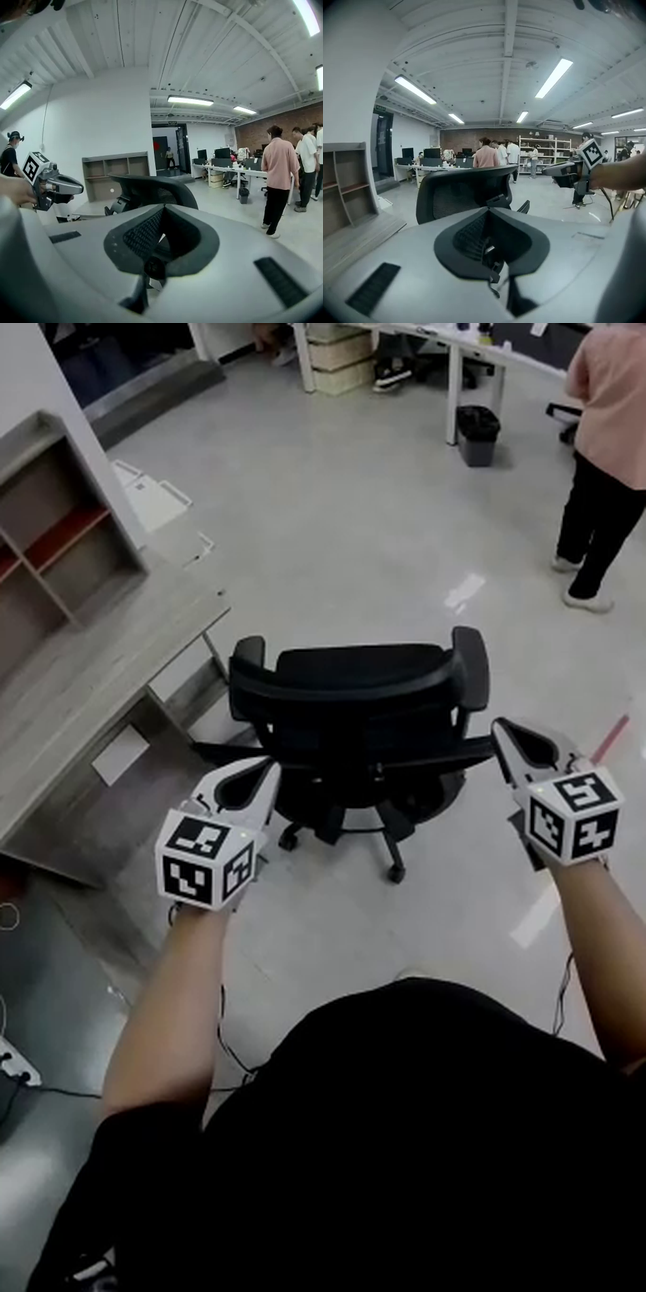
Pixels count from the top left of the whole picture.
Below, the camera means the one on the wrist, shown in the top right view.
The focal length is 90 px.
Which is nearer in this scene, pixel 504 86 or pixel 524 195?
pixel 504 86

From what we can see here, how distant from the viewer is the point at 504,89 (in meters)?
2.016

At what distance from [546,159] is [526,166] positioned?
3.623 feet

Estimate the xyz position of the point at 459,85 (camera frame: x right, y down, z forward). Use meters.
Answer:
(-0.675, -2.060, 2.134)

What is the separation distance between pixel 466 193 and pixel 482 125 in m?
5.189

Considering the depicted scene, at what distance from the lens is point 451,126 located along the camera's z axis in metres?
5.266

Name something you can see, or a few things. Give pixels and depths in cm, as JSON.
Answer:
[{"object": "backrest", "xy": [465, 192], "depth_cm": 22.9}]

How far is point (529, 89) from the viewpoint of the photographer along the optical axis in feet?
6.962

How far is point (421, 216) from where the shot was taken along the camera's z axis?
0.199 m

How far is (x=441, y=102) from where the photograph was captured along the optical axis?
295.3 centimetres

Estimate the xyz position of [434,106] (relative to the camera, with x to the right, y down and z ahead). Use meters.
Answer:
(-1.989, -2.169, 3.227)

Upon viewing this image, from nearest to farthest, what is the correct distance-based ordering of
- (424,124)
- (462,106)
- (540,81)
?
1. (540,81)
2. (462,106)
3. (424,124)

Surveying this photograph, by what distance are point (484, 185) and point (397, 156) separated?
4.660 m

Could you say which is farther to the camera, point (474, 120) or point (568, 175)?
point (474, 120)

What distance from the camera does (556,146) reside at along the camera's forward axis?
439.5cm

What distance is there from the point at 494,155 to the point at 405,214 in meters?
2.191

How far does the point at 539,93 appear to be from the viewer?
5.626ft

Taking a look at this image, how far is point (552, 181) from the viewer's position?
138.16 inches
